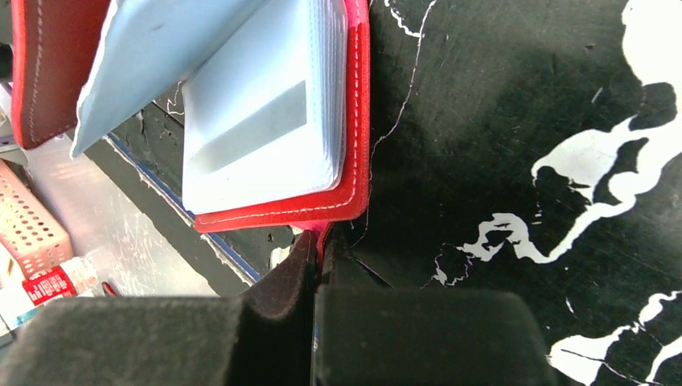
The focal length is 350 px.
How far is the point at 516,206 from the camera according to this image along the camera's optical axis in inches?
3.91

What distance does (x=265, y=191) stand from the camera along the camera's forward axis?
0.353ft

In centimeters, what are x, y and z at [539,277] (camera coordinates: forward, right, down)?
(10.2, 5.8, 2.4)

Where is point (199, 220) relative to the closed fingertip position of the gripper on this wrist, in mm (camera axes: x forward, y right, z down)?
(3, -55, -7)

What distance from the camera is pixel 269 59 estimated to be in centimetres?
10.2

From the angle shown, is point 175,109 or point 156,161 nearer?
point 175,109

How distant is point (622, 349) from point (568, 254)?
3.0 centimetres

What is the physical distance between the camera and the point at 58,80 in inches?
3.98

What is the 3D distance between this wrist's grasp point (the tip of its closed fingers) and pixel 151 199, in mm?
196

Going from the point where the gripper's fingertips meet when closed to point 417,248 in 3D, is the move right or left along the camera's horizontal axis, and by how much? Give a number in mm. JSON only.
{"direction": "right", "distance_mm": 35}

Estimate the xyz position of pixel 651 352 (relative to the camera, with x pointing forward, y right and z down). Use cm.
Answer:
(9.1, 8.1, 4.1)

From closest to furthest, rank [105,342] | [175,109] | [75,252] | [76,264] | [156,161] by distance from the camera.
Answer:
[105,342] → [175,109] → [156,161] → [76,264] → [75,252]

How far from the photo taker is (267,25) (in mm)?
105

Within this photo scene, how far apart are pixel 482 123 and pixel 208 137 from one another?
0.321 feet

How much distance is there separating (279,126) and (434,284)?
0.260ft

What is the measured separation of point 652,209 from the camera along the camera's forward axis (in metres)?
0.080

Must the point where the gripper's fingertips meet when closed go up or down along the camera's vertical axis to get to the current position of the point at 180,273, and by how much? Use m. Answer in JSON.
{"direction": "down", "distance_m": 0.050}

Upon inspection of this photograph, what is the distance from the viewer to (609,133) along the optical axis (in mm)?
80

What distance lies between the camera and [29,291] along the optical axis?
53.6cm

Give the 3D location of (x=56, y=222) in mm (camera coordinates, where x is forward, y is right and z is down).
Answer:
(619, -512, 46)

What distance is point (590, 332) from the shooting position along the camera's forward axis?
0.098m

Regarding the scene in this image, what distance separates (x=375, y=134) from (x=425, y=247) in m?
0.044

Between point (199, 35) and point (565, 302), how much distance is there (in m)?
0.133

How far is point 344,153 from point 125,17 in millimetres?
58

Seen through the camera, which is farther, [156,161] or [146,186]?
[146,186]

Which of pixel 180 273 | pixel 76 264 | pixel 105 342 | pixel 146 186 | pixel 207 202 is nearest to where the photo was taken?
pixel 105 342

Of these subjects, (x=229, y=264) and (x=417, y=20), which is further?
(x=229, y=264)
